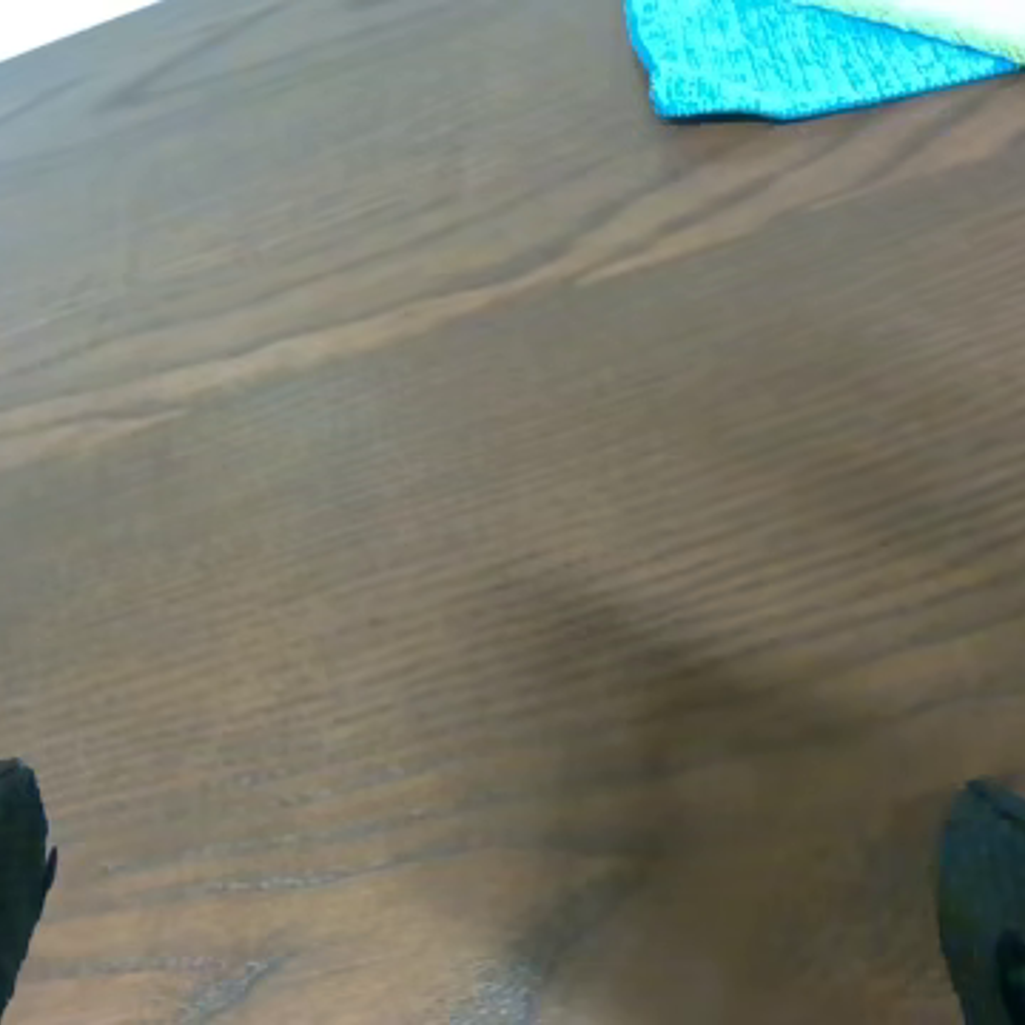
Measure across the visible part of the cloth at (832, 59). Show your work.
True size ≈ 11.9 cm
Opposite edges: (642, 59), (995, 59)
Apparent size = 995 - 642 = 353 px
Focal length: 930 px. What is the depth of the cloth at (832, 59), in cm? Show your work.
Depth = focal length · true size / apparent size = 930 · 11.9 / 353 = 31.4 cm
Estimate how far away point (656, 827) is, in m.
0.197
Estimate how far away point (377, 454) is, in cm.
28.0
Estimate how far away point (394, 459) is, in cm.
27.7
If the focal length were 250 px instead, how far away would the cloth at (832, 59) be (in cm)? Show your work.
Depth = focal length · true size / apparent size = 250 · 11.9 / 353 = 8.4 cm
